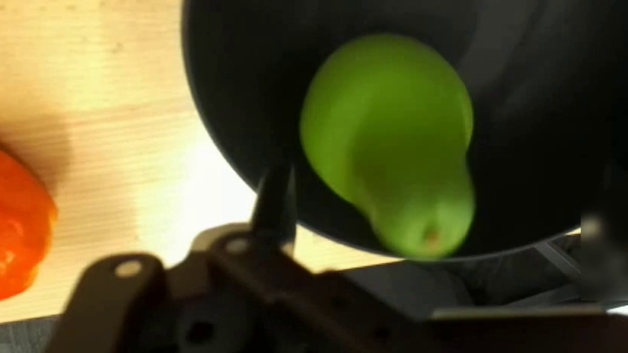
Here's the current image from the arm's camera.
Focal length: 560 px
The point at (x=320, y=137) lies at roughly 7.8 in from the camera.
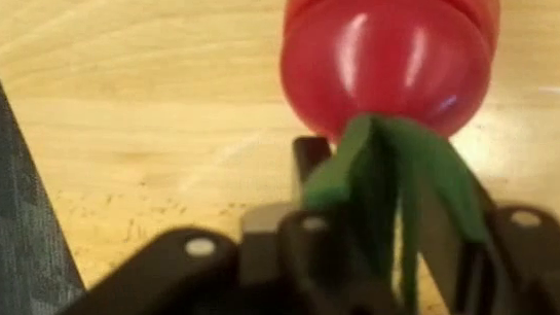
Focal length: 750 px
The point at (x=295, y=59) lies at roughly 6.5 in from the camera.
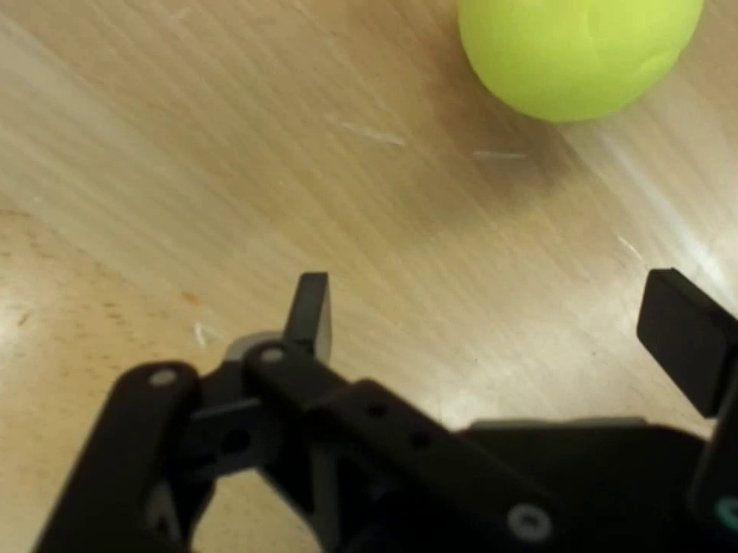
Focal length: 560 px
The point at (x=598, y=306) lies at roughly 8.0 in from the camera.
